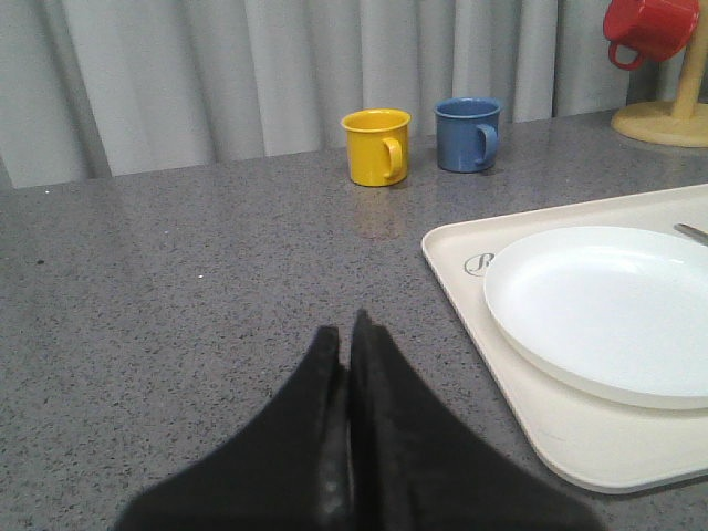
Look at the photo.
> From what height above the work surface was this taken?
0.242 m.
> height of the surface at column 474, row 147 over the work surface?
0.030 m.
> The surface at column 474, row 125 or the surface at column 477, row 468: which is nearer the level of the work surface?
The surface at column 474, row 125.
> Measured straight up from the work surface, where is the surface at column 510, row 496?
0.186 m.
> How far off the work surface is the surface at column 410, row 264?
0.000 m.
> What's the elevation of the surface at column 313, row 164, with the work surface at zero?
0.000 m.
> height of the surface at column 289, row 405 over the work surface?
0.179 m.
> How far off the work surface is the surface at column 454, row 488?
0.186 m.
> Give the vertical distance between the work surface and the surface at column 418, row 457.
0.184 m.
